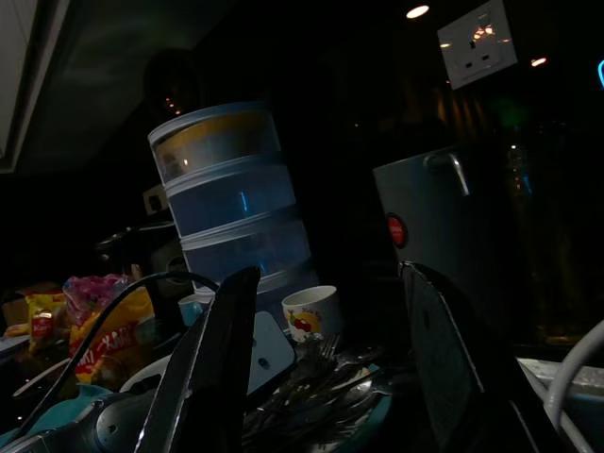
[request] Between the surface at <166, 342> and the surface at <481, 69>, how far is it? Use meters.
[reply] 0.758
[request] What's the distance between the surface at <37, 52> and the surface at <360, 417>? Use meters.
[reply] 0.869
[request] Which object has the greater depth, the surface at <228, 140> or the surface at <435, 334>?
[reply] surface at <228, 140>
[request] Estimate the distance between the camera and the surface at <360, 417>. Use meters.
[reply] 0.344
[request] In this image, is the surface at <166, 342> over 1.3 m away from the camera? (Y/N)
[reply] N
